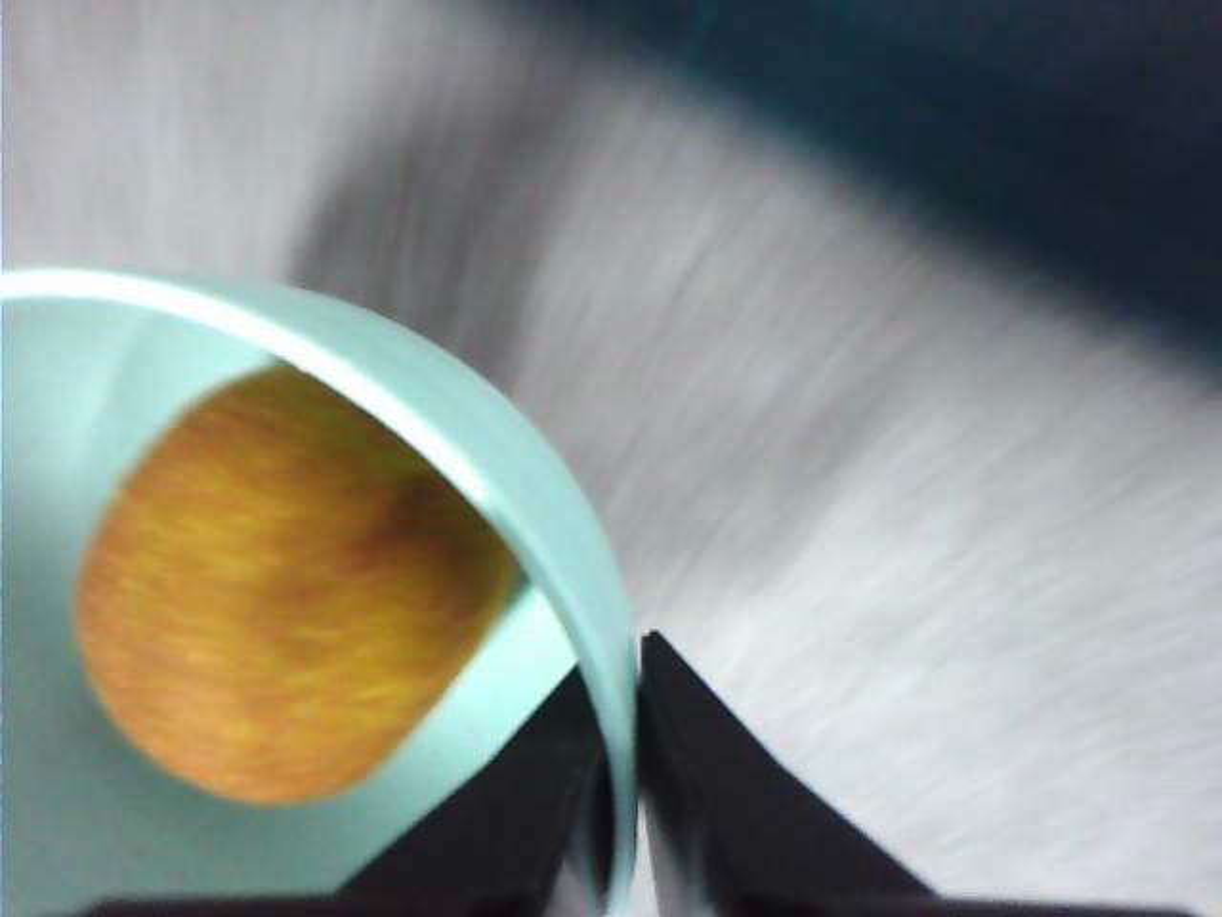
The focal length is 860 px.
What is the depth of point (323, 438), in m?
0.115
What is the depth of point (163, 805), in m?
0.138
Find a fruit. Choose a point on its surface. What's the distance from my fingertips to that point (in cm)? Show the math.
Where the fingertips would meet: pixel (633, 662), depth ≈ 12.3 cm
Fruit: pixel (291, 583), depth ≈ 10.8 cm
Forward = object depth − fingertip depth = 10.8 − 12.3 = -1.5 cm
Right of the fingertips ≈ -4.3 cm
Down from the fingertips ≈ -1.4 cm
Straight-line distance = √(forward² + right² + down²) = √((-1.5)² + (-4.3)² + (-1.4)²) = 4.8 cm
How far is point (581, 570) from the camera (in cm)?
9.1
